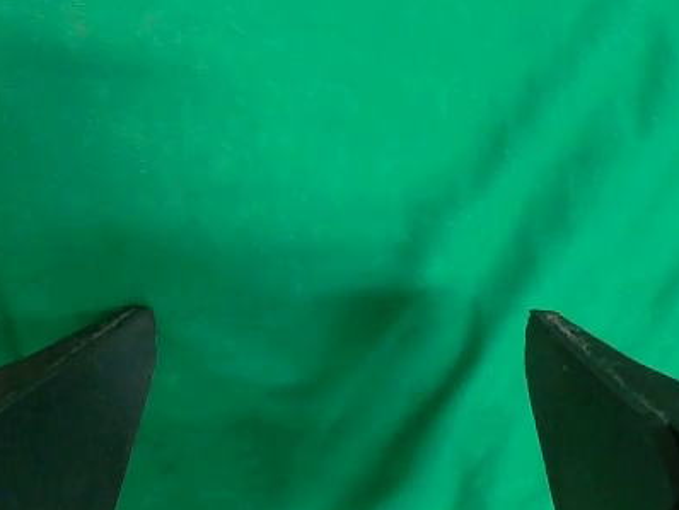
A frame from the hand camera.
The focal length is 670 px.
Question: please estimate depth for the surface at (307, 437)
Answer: Roughly 18.4 centimetres.

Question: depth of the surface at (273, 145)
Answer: Maybe 15.0 centimetres.

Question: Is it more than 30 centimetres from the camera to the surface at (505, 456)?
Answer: nope

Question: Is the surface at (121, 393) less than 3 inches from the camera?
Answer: nope

